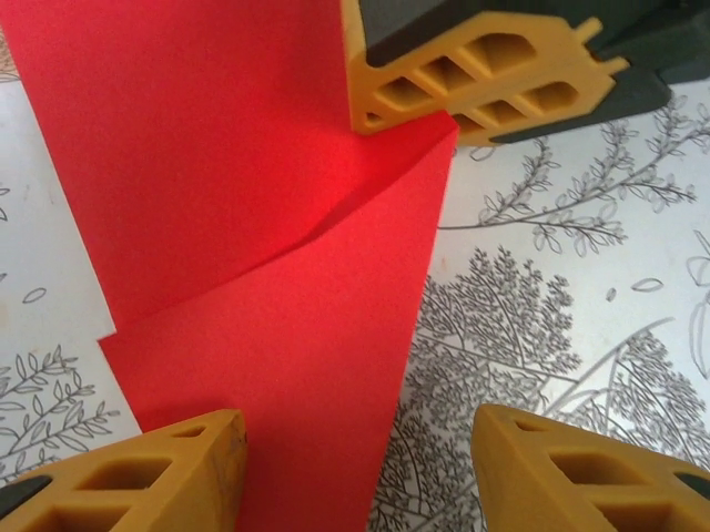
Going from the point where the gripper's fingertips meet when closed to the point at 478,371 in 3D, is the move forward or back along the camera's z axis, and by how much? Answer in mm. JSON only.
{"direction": "forward", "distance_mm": 21}

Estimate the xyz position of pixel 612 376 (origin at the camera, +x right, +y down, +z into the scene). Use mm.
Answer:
(70, 29, 116)

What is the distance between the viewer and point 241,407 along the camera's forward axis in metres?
0.10

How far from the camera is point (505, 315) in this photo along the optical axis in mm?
118

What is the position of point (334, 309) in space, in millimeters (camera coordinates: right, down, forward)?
(-4, 10, 100)

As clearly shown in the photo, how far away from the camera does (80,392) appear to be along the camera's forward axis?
0.354 feet

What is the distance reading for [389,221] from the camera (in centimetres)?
10.4

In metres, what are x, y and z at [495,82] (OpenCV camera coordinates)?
(0.027, -0.035, 0.082)

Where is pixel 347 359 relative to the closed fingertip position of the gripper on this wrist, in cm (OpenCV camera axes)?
(-0.2, -1.4, 0.5)

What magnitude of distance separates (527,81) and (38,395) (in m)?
0.13

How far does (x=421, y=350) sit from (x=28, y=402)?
9.9 centimetres

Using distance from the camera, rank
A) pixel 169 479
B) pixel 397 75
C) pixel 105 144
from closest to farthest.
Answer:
pixel 169 479 → pixel 397 75 → pixel 105 144

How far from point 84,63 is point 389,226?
90mm

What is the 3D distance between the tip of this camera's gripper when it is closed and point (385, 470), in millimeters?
23

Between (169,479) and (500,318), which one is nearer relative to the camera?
(169,479)

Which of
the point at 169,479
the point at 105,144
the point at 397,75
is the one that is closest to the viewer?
the point at 169,479

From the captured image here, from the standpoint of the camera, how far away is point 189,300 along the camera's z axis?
103mm

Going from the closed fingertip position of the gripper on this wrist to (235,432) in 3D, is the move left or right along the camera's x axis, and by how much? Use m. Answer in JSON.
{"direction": "left", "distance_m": 0.025}

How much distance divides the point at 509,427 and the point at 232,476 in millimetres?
54

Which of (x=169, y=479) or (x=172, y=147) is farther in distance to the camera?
(x=172, y=147)

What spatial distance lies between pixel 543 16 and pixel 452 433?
9.2 cm

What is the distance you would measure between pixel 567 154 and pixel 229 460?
12.1cm

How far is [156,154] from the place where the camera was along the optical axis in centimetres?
11.2

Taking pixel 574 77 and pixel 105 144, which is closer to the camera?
pixel 574 77

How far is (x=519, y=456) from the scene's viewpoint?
0.07 metres

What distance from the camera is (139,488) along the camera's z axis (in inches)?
2.89

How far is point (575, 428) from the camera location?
7.8 centimetres
